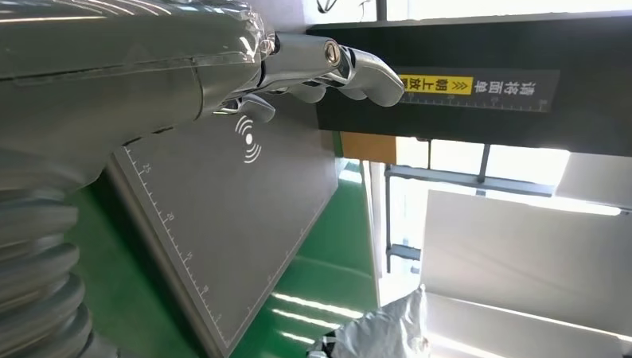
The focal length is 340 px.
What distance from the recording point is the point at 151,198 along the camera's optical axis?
0.251 m

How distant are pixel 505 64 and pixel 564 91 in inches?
2.45

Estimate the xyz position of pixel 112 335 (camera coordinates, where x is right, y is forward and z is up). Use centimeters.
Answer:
(-16.4, 27.3, -12.6)

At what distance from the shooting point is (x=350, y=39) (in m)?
0.407

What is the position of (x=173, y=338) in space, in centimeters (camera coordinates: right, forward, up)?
(-14.0, 33.1, -15.6)

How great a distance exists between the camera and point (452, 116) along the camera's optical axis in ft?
1.312

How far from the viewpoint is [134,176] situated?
236 mm

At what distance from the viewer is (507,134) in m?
0.383

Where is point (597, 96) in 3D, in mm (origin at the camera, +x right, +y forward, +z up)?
(270, 330, 79)

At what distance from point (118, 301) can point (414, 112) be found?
0.361m

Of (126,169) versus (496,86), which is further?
(496,86)

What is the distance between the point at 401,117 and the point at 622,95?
209 millimetres

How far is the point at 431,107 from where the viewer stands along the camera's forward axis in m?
0.405

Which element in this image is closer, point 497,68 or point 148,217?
point 148,217

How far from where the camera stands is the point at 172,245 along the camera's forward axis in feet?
0.908

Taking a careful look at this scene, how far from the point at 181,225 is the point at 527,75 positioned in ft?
1.180

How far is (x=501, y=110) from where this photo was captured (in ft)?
1.222

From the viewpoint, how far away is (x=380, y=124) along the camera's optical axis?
1.465 feet

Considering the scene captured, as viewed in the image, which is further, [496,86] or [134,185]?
[496,86]

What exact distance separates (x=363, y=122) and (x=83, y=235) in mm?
334
